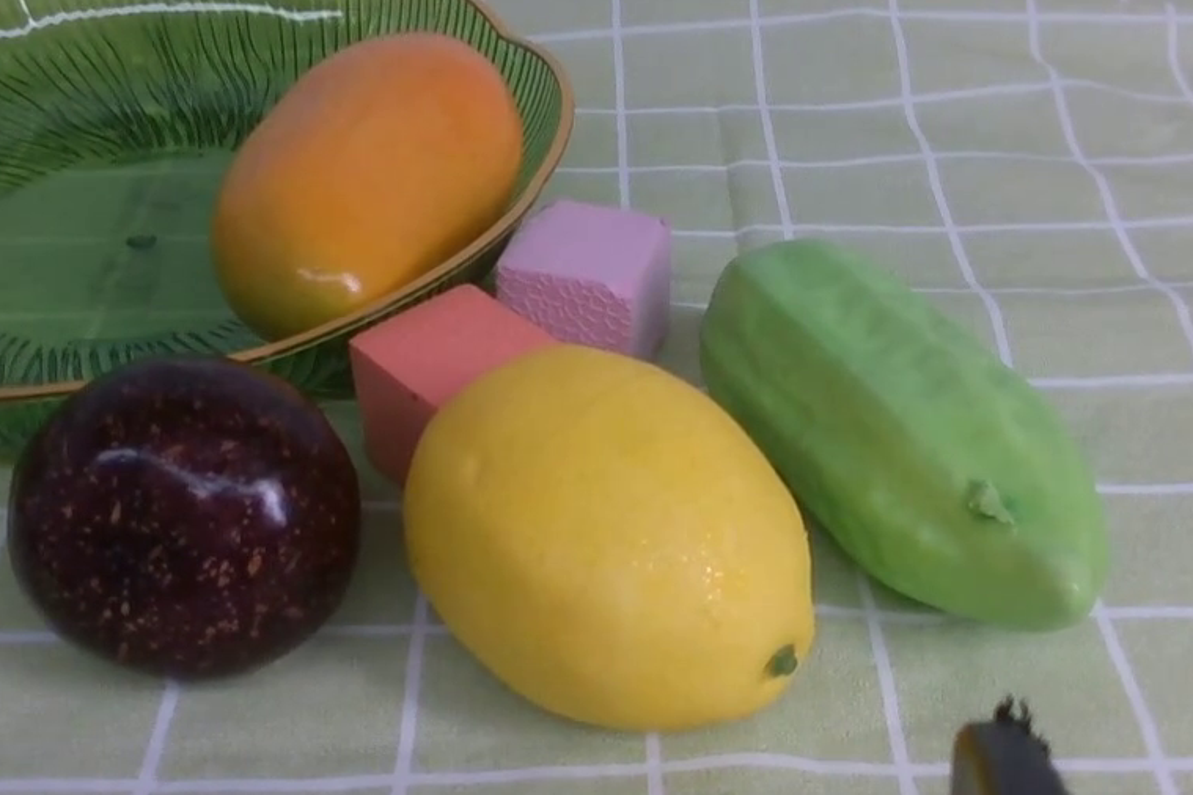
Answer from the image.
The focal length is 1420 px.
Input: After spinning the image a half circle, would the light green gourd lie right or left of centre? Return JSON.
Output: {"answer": "left"}
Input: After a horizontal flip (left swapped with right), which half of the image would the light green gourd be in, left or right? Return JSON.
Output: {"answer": "left"}
